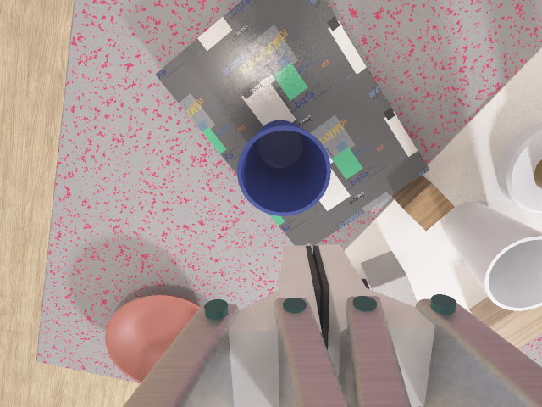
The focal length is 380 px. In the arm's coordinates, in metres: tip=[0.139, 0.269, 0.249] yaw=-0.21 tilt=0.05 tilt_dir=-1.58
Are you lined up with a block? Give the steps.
Block: pixel (389, 278)
Going straight down, the gripper lands at: (281, 124)
Error right in the image ≈ 0.104 m
Error up in the image ≈ -0.152 m
Image right, in the arm's axes = (cos(yaw), sin(yaw)) = (cos(-0.21), sin(-0.21)) = (0.978, -0.208)
Image up, in the arm's axes = (-sin(yaw), cos(yaw)) = (0.208, 0.978)
Move = error right * image right + error up * image up = 0.104 * (0.978, -0.208) + (-0.152) * (0.208, 0.978) = (0.070, -0.170) m
Goal = tip + move = (0.139, 0.269) + (0.070, -0.170) = (0.209, 0.099) m
Length of the move = sqrt(0.070^2 + (-0.170)^2) = 0.184 m
Lined up (within 0.02 m)? 0.184 >= 0.02, so no
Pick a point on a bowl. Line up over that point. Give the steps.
Bowl: pixel (146, 331)
Going straight down, the gripper lands at: (281, 124)
Error right in the image ≈ -0.164 m
Error up in the image ≈ -0.244 m
Image right, in the arm's axes = (cos(yaw), sin(yaw)) = (cos(-0.21), sin(-0.21)) = (0.978, -0.208)
Image up, in the arm's axes = (-sin(yaw), cos(yaw)) = (0.208, 0.978)
Move = error right * image right + error up * image up = -0.164 * (0.978, -0.208) + (-0.244) * (0.208, 0.978) = (-0.211, -0.205) m
Goal = tip + move = (0.139, 0.269) + (-0.211, -0.205) = (-0.072, 0.064) m
Length of the move = sqrt((-0.211)^2 + (-0.205)^2) = 0.294 m
Lined up already (within 0.02 m)? 0.294 >= 0.02, so no
